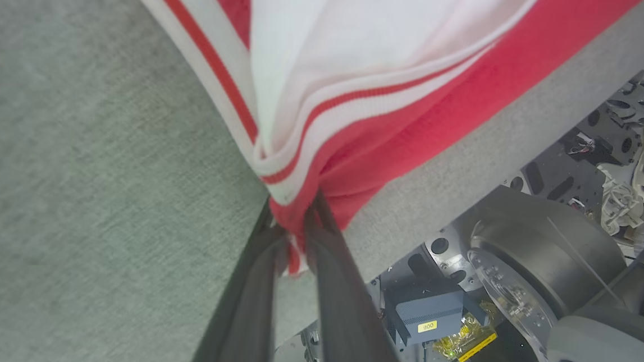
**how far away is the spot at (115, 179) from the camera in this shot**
Maybe 0.082 meters.

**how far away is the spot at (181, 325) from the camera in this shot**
Maybe 0.111 meters.

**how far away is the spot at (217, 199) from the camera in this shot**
Maybe 0.094 meters.

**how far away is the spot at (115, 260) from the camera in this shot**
Maybe 0.093 meters.

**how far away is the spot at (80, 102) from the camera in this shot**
Maybe 0.072 meters.

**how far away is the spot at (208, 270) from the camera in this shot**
Maybe 0.105 meters.

